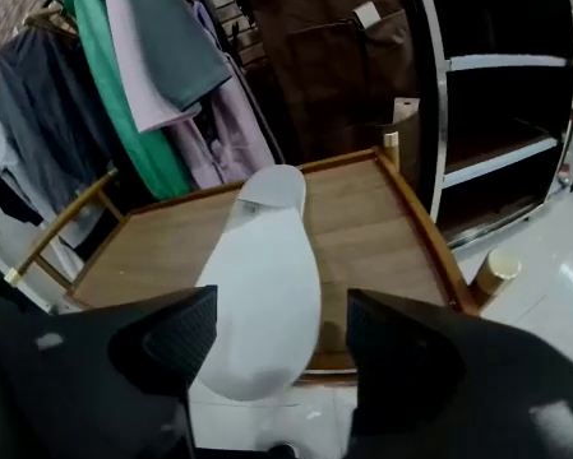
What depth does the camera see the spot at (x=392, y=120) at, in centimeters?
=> That's 32.4 cm.
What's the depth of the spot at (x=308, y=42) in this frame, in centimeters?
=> 23.5 cm from the camera.
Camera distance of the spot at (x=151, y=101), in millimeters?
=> Maybe 248 mm.
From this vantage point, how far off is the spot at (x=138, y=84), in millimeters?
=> It's 220 mm away.
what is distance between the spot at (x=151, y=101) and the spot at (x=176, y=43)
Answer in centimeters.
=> About 10.9 cm, straight-line.
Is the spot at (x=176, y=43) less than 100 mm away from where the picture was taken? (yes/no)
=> No
